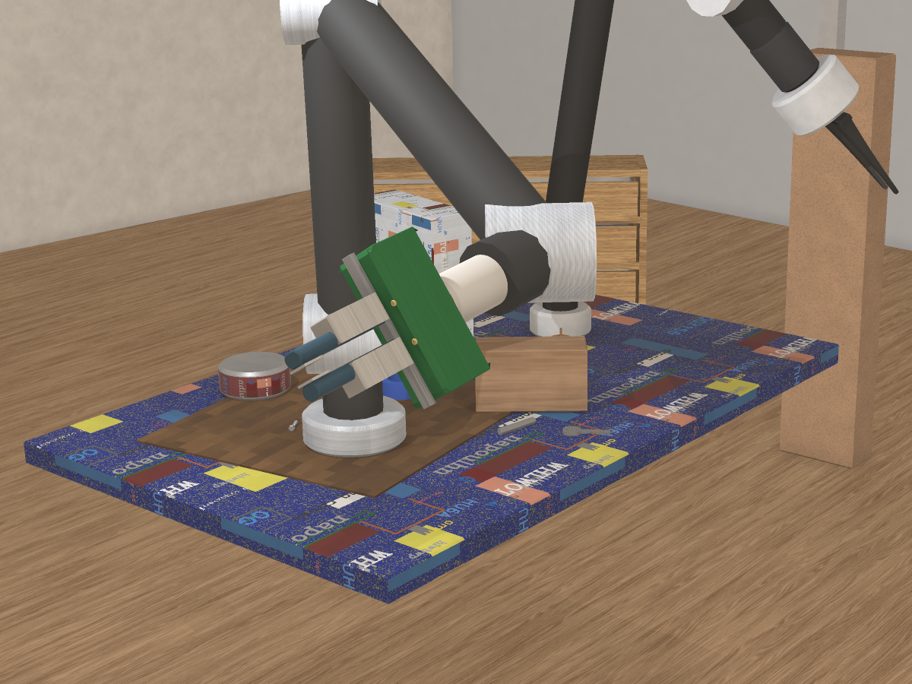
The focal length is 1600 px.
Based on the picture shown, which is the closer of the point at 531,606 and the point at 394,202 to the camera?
the point at 394,202

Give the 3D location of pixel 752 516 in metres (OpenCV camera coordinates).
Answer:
(0.584, 0.344, 3.164)

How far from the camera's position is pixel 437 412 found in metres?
1.826

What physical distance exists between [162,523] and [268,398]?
4.579 ft

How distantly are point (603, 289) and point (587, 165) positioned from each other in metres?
1.695

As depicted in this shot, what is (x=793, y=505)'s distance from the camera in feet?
10.526

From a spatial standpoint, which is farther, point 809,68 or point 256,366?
point 256,366

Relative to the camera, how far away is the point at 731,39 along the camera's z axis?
539.8 cm

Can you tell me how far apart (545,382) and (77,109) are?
3903mm

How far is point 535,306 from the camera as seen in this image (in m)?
2.102

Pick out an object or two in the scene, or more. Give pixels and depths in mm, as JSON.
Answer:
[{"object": "key", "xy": [580, 431], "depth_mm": 1755}, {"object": "can", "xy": [254, 376], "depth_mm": 1863}]

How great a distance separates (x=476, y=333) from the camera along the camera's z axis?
211.3cm

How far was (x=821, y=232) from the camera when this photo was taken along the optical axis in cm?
328.5

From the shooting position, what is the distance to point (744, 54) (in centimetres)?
537.1

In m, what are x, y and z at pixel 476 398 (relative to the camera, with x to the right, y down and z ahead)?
(0.023, 0.064, 1.816)

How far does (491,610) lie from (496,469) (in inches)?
46.93

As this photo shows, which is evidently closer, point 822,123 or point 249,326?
point 822,123

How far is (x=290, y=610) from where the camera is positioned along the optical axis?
2.826 metres
